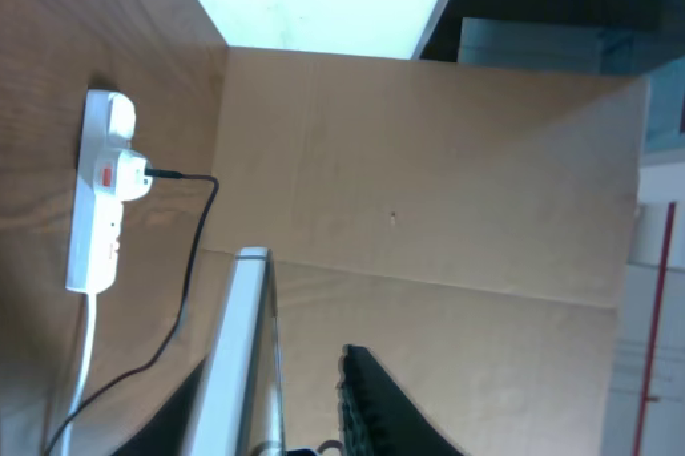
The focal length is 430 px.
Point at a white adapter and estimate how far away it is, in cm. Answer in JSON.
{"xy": [112, 182], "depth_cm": 40.6}
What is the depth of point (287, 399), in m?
0.811
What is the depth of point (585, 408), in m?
0.749
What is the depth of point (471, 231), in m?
0.779
